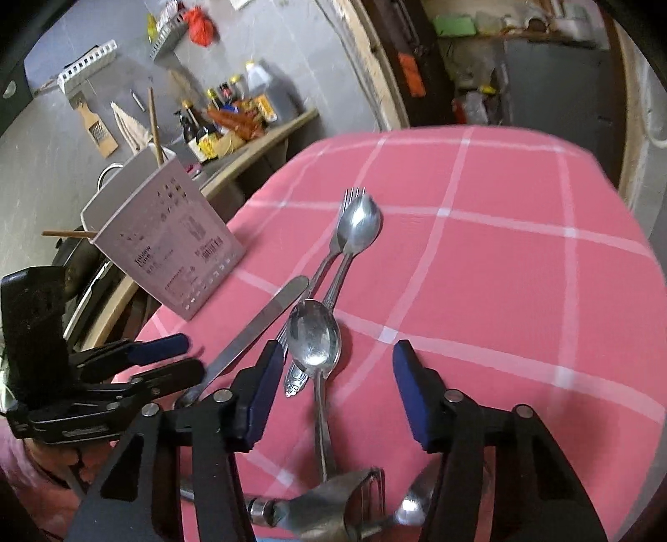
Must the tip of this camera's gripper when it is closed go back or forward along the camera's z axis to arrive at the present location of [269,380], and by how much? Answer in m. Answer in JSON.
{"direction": "back", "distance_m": 0.034}

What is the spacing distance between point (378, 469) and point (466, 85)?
1.98m

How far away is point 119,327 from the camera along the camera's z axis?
47.4 cm

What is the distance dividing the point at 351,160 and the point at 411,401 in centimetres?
27.5

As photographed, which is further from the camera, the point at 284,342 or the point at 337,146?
the point at 337,146

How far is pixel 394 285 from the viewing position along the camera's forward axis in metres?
0.17

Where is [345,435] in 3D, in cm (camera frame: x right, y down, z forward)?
(0.5, 7.8, 11.3)

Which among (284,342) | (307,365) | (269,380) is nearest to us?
(269,380)

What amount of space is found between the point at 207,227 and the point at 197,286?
62 millimetres

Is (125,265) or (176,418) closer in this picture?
(176,418)

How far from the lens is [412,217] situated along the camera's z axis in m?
0.20

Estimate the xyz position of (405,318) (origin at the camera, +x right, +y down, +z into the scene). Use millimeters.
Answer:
(42, 22, 148)

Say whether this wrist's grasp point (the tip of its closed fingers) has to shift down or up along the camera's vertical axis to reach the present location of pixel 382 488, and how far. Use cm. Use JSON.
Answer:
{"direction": "down", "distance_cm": 5.8}

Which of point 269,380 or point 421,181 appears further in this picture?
point 421,181

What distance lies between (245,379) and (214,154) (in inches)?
35.18

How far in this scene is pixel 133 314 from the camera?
1.721ft

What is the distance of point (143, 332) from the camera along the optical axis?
268 mm

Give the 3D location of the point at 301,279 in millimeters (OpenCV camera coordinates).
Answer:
(-28, -1, 210)

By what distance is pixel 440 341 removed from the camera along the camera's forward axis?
0.12 m

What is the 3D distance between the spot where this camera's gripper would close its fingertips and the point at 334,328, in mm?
20

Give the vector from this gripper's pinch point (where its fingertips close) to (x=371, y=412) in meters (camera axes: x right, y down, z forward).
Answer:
(0.017, 0.029, -0.013)

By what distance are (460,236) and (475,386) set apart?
10.6 cm

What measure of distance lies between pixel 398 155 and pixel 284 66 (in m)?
0.65

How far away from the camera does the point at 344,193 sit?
0.25m

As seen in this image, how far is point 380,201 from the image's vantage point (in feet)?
0.74

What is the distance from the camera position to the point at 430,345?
12.7 centimetres

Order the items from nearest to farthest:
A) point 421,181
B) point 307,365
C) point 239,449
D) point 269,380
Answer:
point 239,449 → point 269,380 → point 307,365 → point 421,181
